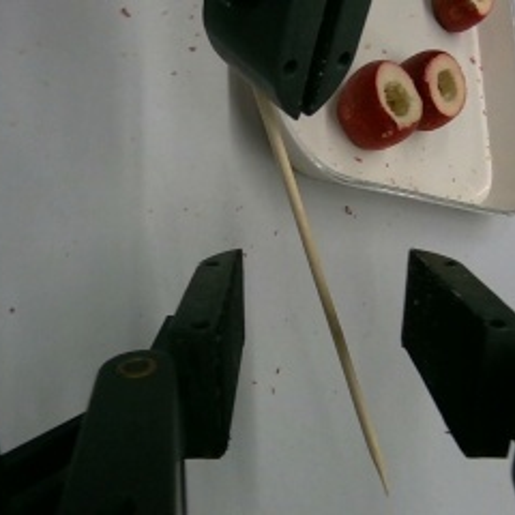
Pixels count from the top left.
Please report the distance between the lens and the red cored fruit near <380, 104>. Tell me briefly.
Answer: 6.3 in or so.
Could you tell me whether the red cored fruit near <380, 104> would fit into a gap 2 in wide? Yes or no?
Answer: yes
